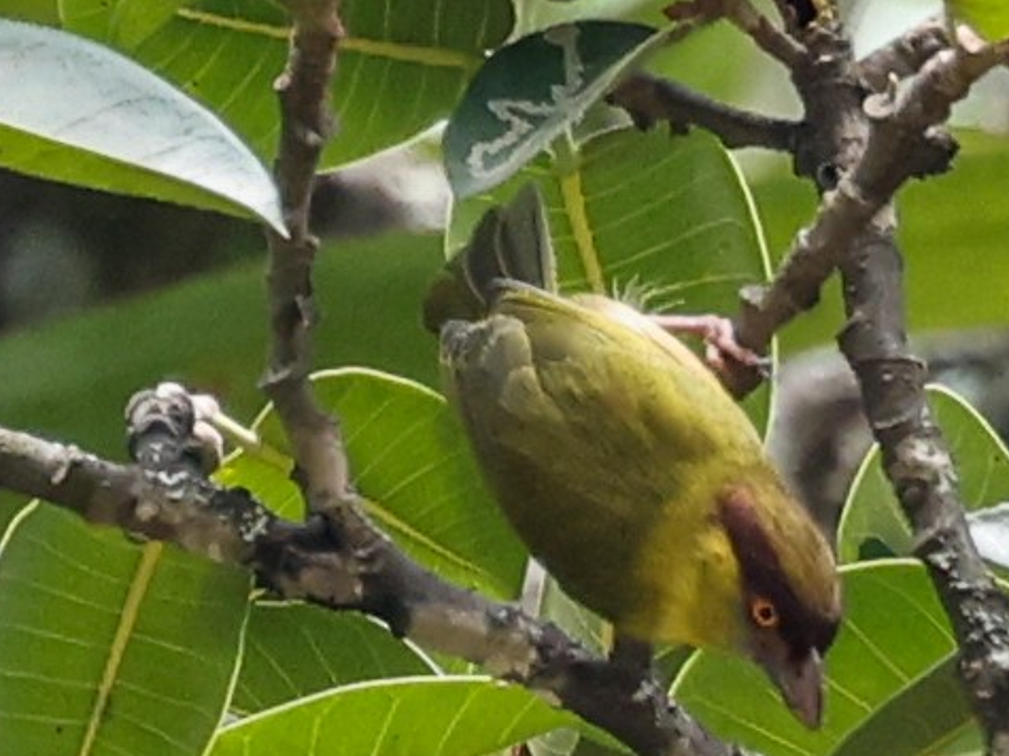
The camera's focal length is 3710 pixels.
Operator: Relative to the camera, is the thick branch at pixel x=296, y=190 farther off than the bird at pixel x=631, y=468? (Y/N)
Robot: N
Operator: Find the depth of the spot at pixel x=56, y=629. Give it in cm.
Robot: 58.8 cm
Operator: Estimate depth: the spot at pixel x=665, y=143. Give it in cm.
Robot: 69.5 cm
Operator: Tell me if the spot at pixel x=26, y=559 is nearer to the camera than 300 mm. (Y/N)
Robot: N
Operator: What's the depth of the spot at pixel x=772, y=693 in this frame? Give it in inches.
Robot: 26.3 in
